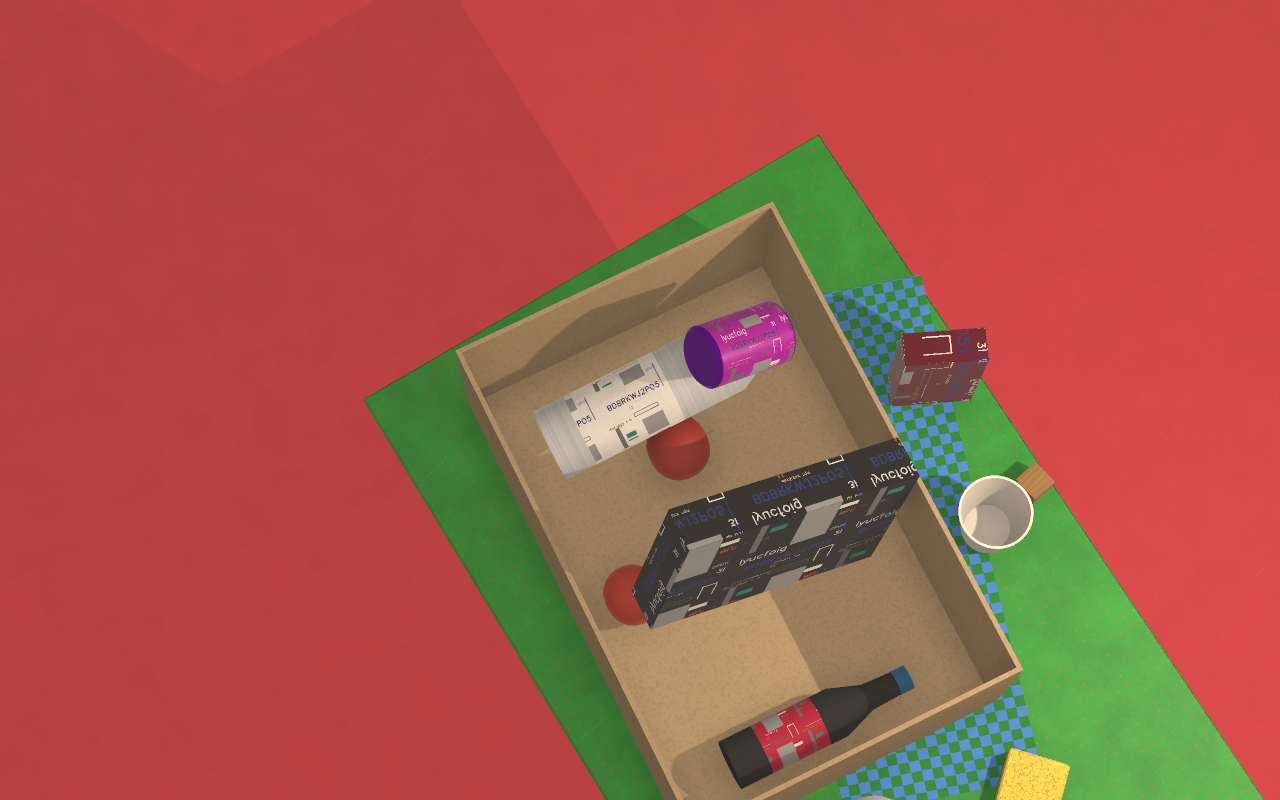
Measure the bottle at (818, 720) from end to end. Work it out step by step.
Real span ≈ 23.6 cm
Opposite edges: (728, 766), (909, 675)
Span in the image = √((909 − 728)² + (766 − 675)²) = 203 px
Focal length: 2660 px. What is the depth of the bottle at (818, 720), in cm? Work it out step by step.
Distance from the camera = focal length × real span / span in the image = 2660 × 23.6 / 203 = 309.2 cm
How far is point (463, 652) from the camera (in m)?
3.773
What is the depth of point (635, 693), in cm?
310.2
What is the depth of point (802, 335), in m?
3.194
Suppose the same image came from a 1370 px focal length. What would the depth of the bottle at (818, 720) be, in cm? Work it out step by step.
Distance from the camera = focal length × real span / span in the image = 1370 × 23.6 / 203 = 159.3 cm
